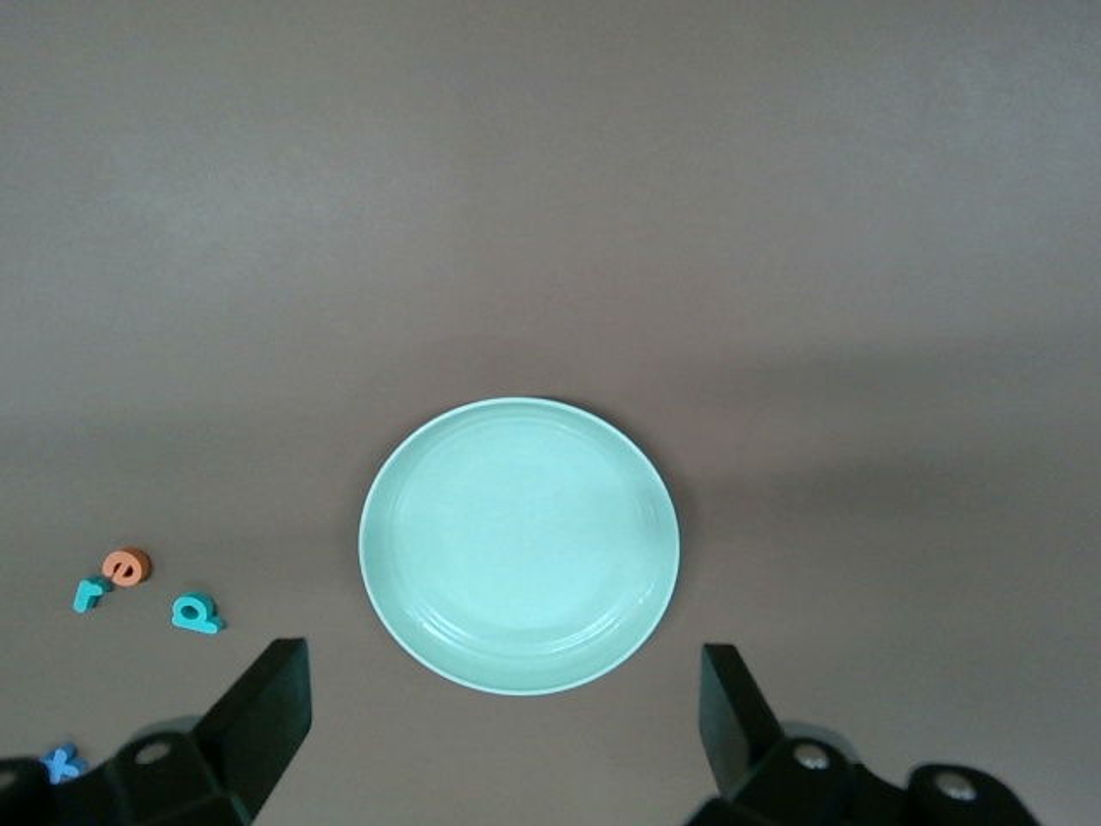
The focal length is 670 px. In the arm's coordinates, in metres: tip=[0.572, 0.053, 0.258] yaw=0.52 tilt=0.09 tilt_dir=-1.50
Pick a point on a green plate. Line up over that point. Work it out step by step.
Green plate: pixel (518, 546)
Where the gripper would land: (548, 431)
Offset right in the picture ≈ -0.021 m
Offset up in the picture ≈ -0.078 m
Picture right, in the arm's axes = (cos(yaw), sin(yaw)) = (cos(0.52), sin(0.52)) = (0.868, 0.497)
Picture up, in the arm's axes = (-sin(yaw), cos(yaw)) = (-0.497, 0.868)
Move = offset right * picture right + offset up * picture up = -0.021 * (0.868, 0.497) + (-0.078) * (-0.497, 0.868) = (0.021, -0.078) m
New position = tip + move = (0.572, 0.053) + (0.021, -0.078) = (0.593, -0.025) m
Distance to move = sqrt(0.021^2 + (-0.078)^2) = 0.081 m
Lined up before moving (within 0.02 m)? 0.081 >= 0.02, so no
